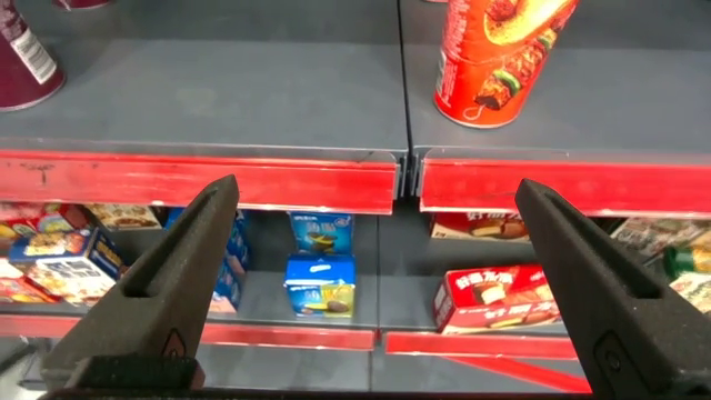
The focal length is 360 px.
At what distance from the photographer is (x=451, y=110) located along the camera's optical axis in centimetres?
27.3

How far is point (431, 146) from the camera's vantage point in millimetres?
266

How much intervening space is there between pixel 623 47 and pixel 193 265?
1.362ft

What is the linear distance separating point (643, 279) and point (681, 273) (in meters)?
0.545

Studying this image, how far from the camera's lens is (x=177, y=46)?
14.00 inches

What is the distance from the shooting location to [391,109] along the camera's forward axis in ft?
1.016

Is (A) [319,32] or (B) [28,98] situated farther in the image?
(A) [319,32]

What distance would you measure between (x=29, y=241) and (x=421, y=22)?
1.963ft

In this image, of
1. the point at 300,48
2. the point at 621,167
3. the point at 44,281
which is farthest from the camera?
the point at 44,281

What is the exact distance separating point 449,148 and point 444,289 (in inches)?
12.86

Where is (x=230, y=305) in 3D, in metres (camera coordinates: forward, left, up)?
(0.554, 0.184, -0.163)

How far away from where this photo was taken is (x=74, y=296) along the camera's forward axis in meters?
0.571

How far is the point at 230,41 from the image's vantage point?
0.364m

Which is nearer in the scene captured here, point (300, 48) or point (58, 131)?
point (58, 131)

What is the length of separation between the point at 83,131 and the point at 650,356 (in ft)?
1.150

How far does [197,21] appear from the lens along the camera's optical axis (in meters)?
0.383

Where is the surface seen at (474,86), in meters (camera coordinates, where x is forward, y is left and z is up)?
(0.249, -0.086, 0.078)

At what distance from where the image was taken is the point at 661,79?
304 millimetres

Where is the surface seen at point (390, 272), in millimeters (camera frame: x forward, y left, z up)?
(629, -69, -129)

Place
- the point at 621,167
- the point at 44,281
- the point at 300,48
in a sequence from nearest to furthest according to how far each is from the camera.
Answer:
the point at 621,167, the point at 300,48, the point at 44,281

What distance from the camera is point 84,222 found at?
0.622 metres

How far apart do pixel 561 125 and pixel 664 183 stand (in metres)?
0.081

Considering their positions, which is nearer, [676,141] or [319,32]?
[676,141]
